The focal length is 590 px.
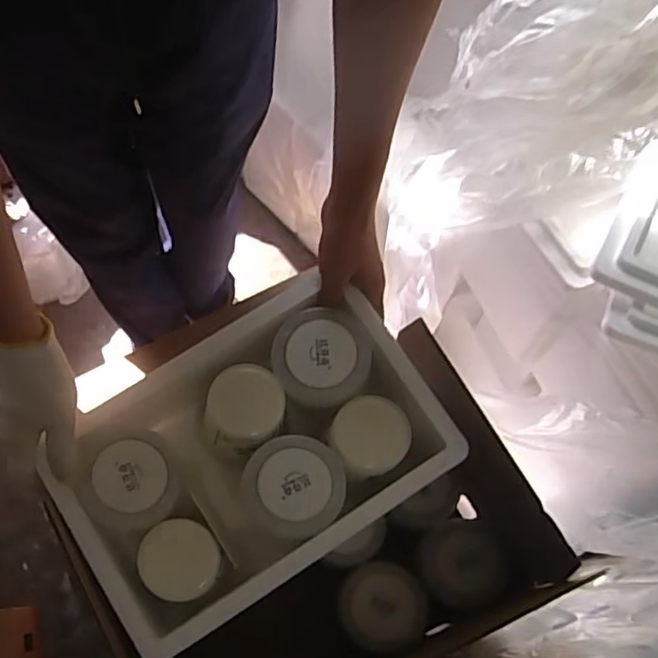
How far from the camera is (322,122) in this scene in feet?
3.331

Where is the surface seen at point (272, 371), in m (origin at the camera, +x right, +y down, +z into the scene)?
(-0.058, 0.045, 0.568)

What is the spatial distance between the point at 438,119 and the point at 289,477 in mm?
547

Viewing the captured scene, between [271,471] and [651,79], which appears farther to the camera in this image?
[651,79]

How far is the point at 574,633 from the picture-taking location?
2.040 ft

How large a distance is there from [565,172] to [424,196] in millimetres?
166

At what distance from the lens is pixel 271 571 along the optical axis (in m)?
0.496

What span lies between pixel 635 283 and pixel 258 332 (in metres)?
0.423

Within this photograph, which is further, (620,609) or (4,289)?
(620,609)

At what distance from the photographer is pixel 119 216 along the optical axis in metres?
0.709

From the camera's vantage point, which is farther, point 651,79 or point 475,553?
point 651,79

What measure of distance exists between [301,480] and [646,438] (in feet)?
1.530

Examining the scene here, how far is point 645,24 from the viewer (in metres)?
0.787

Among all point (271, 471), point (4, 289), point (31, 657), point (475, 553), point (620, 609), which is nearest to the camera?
point (4, 289)

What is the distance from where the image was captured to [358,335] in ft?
1.930

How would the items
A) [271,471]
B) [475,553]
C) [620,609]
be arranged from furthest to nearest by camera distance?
[620,609] > [475,553] > [271,471]

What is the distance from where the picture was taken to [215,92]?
2.053 feet

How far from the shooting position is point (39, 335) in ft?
1.488

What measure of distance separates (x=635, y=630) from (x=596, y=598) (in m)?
0.218

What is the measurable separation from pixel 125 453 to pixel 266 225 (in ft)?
2.867

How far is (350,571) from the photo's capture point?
624mm

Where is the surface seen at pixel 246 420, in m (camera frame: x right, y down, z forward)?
(-0.080, 0.088, 0.539)

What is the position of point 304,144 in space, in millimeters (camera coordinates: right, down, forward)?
(-54, -284, 1058)
